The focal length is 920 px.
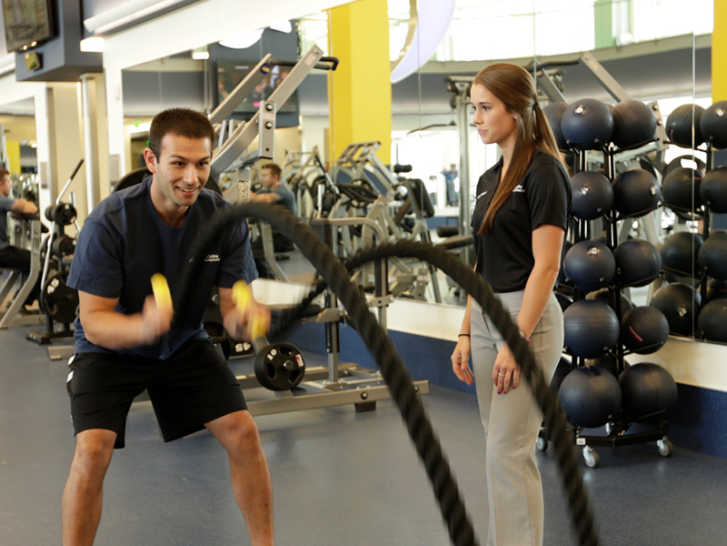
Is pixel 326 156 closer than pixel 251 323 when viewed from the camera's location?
No

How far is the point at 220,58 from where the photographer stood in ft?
24.2

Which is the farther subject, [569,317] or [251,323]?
[569,317]

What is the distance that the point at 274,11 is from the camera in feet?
21.3

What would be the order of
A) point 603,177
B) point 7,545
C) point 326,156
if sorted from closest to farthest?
1. point 7,545
2. point 603,177
3. point 326,156

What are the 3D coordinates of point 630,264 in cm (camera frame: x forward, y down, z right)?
(371, -3, 107)

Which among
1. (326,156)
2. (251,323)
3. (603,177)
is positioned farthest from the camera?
(326,156)

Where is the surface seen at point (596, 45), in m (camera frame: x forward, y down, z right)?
(4.68, -1.15, 1.19)

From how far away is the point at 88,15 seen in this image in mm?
9375

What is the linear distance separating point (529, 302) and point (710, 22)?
2459mm

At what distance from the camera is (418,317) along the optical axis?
561 cm

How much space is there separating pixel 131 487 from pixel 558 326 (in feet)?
6.73

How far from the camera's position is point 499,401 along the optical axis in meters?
2.32

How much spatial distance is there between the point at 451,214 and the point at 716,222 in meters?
1.89

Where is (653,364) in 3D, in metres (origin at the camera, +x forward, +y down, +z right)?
(3.87, 0.38, 1.22)

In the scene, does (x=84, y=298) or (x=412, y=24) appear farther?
(x=412, y=24)

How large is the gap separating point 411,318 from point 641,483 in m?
2.31

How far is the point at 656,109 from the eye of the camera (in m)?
4.37

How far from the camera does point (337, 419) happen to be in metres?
4.78

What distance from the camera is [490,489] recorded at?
7.94 ft

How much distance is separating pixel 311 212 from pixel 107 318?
5.00 m

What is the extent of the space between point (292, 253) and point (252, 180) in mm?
873

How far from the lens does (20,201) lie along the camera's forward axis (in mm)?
8384
